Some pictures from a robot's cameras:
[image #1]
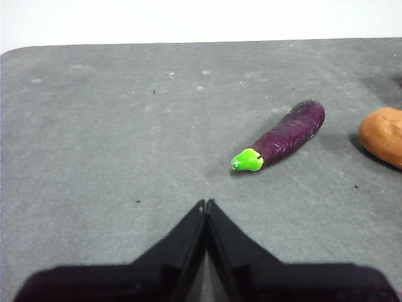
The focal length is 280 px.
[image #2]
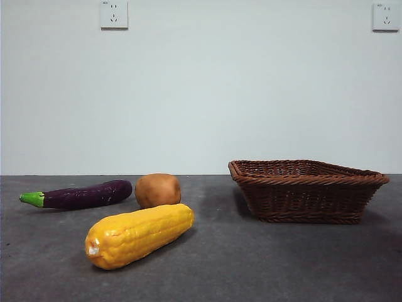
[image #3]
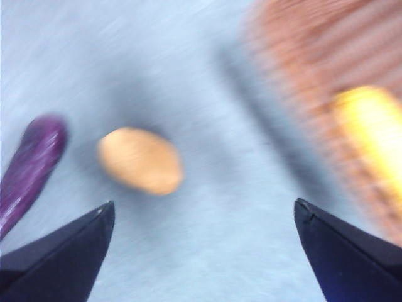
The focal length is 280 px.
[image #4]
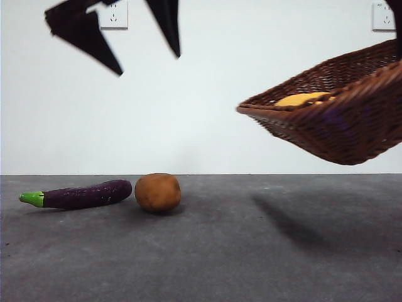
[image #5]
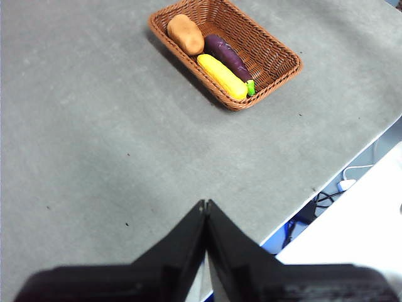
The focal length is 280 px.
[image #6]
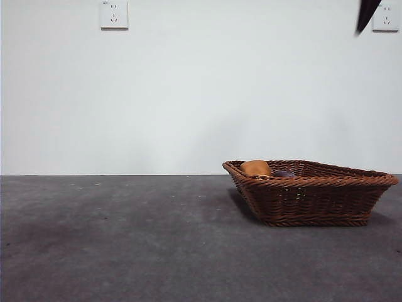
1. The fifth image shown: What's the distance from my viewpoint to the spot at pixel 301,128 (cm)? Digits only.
55.2
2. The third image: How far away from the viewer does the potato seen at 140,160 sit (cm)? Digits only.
28.2
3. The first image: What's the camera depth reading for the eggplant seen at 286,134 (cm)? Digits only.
31.5
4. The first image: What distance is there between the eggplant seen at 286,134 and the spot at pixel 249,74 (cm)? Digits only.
24.2
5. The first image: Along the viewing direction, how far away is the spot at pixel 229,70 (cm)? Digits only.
54.0
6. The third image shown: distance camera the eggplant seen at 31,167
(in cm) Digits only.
28.9
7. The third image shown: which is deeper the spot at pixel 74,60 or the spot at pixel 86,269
spot at pixel 74,60
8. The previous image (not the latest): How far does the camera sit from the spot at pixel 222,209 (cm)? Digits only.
46.1
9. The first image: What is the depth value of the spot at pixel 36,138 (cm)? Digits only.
35.4
